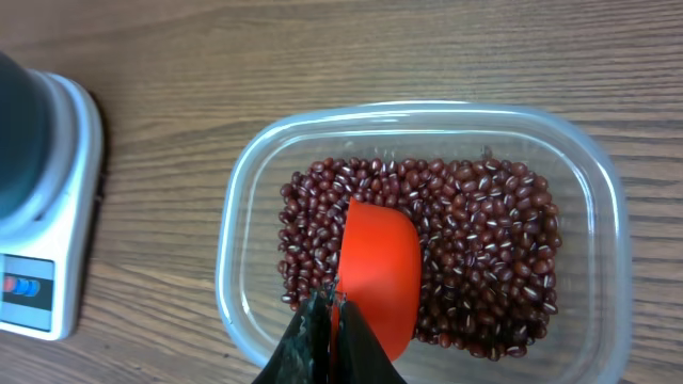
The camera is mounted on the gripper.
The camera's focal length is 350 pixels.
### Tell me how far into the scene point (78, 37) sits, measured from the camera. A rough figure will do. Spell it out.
thirty-four centimetres

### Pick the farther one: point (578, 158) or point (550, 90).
point (550, 90)

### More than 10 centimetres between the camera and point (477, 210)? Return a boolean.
true

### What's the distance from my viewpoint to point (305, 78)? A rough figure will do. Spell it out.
twenty-five centimetres

